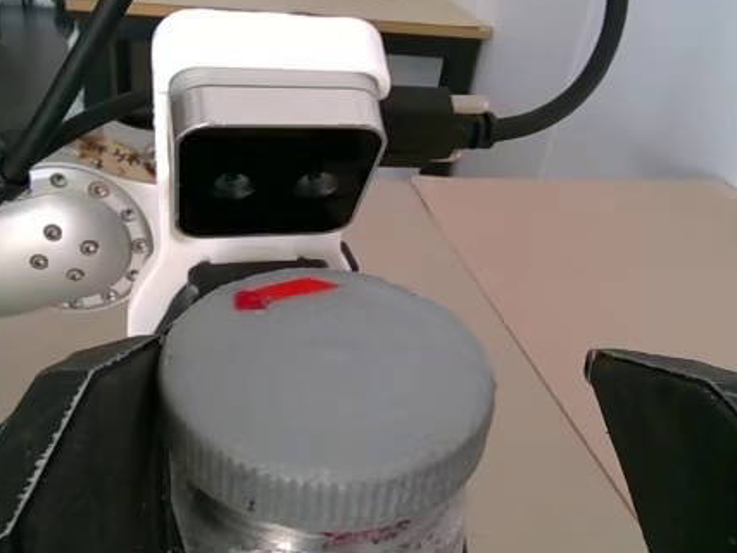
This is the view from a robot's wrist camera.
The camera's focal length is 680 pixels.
Compute the norm of the vector from the surface at <451, 130> to the surface at <197, 242>. (in centimetres) Format: JSON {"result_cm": 6.5}
Which is nearer to us in this shot, the surface at <434, 484> or the surface at <371, 118>? Format: JSON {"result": "surface at <434, 484>"}
Depth reading at the surface at <197, 242>, in centimetres? Format: JSON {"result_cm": 15.6}
So how far away from us is the surface at <282, 502> in this picture, in centimetres? Format: JSON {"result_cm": 7.4}
What is the distance between the camera and the surface at <346, 515>, in centimetres? Format: JSON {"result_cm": 7.5}
